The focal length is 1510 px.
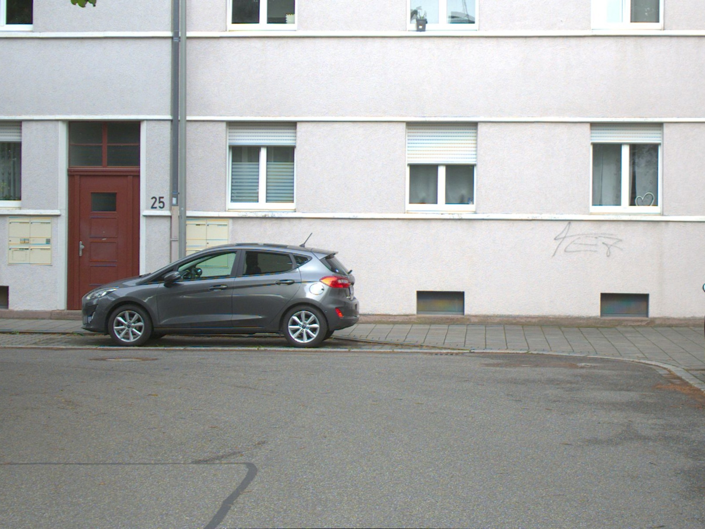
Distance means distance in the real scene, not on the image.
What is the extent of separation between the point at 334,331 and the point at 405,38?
20.1 feet

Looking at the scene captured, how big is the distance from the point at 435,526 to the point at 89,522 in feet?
6.12

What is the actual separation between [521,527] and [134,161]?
18.5m

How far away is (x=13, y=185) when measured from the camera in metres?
26.2

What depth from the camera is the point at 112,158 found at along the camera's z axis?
2807cm

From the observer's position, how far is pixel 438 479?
9.61 metres

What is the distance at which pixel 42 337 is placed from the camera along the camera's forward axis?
2263 cm

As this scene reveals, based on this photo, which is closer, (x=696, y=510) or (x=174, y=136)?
(x=696, y=510)

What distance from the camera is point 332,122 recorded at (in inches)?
992

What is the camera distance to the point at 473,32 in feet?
82.0

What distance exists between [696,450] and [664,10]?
1514 centimetres

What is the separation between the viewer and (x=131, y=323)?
22.0 m

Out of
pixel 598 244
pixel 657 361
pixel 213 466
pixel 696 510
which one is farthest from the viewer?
pixel 598 244

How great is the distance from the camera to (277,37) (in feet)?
82.8

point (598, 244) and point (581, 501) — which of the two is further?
point (598, 244)

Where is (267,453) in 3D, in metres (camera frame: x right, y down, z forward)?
(-0.59, 1.31, 10.57)

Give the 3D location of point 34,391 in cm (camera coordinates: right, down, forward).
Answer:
(-308, 122, 1460)

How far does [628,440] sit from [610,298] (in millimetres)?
13418

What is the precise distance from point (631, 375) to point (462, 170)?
28.9 feet

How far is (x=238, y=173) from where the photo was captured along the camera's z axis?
25.4 meters

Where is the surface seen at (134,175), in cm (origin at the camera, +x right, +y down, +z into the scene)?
(-372, -150, 2570)

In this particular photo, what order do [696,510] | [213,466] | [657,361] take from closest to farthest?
[696,510] < [213,466] < [657,361]

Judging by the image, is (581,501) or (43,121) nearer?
(581,501)
